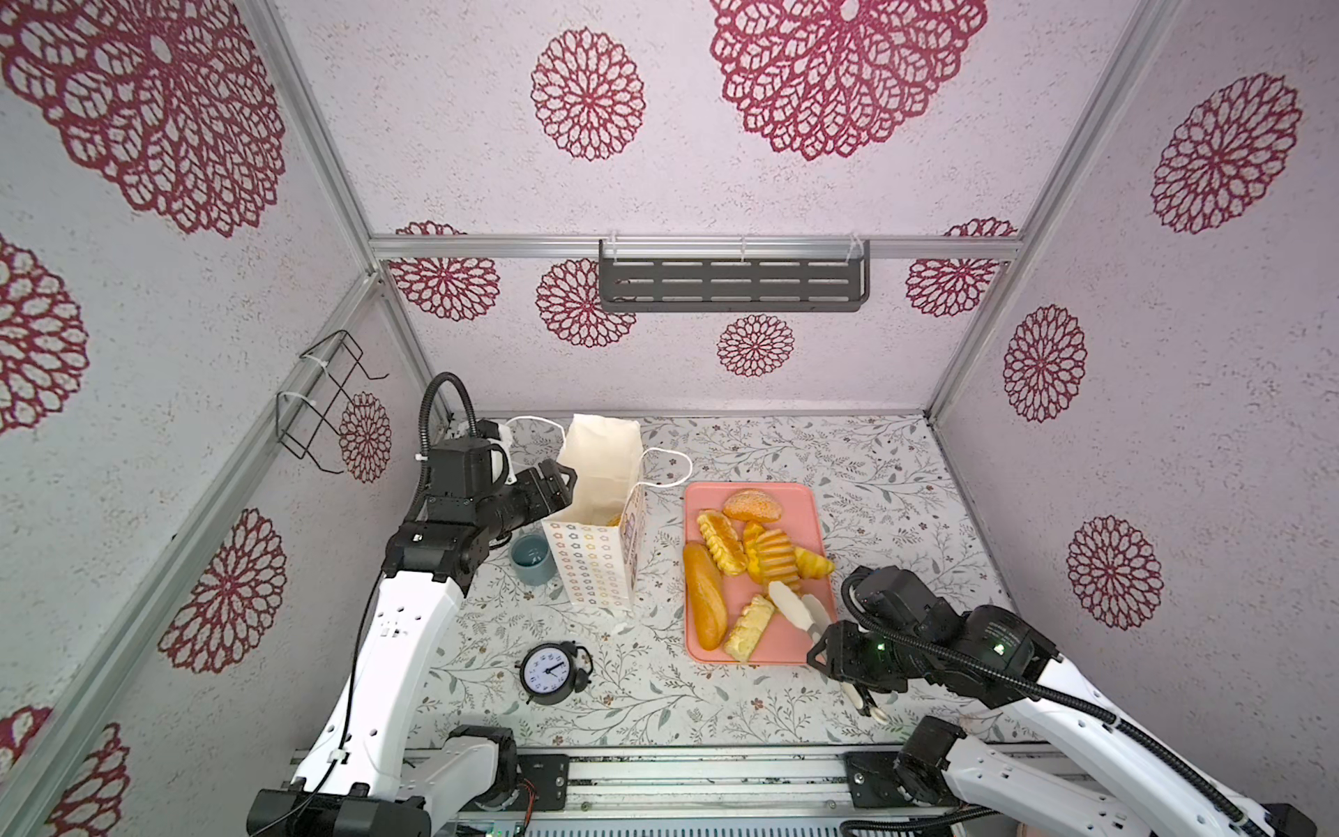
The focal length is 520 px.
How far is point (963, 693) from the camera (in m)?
0.484
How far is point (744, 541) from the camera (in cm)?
99.0
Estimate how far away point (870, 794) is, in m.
0.747
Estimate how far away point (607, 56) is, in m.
0.744
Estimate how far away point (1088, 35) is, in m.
0.733
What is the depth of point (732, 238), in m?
0.944
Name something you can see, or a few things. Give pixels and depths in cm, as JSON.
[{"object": "long baguette", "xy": [708, 587], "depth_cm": 89.8}, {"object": "teal cup", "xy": [531, 557], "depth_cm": 96.8}, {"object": "black wire rack", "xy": [305, 403], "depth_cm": 75.7}, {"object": "black alarm clock", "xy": [552, 673], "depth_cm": 83.2}]
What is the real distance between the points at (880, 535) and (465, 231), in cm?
97.1
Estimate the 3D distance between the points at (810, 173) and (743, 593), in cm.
73.3
